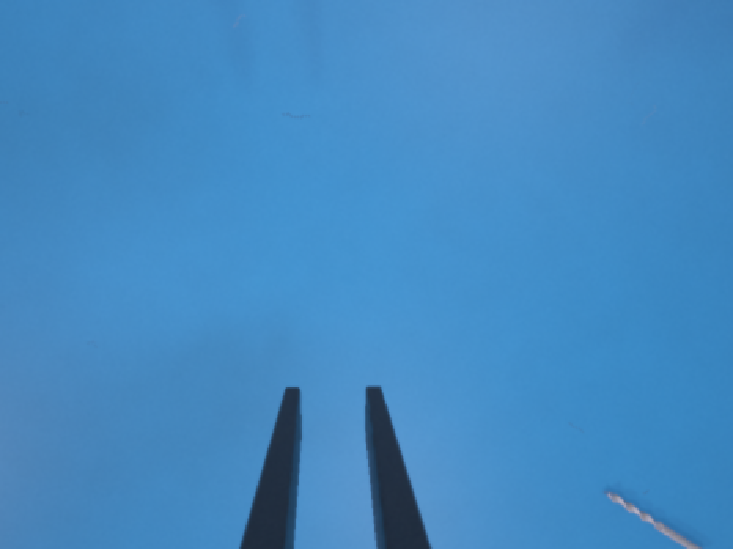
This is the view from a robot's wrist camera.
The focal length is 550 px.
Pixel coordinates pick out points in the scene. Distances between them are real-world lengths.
Prompt: For the log: distance between point <579, 66> and point <444, 224>? Round it.
Response: About 6cm.

Prompt: Estimate how far from the lens point <11, 154> is. Round it.
Response: Approximately 17cm.

Prompt: Please report the distance between the lens and point <74, 54>. Round it.
Response: Its depth is about 16cm.

Prompt: Next, the distance between point <227, 13> and point <74, 54>. Round it.
Response: Roughly 5cm.

Prompt: So how far away from us is point <444, 224> in this picture? Round it.
Response: Close to 19cm.

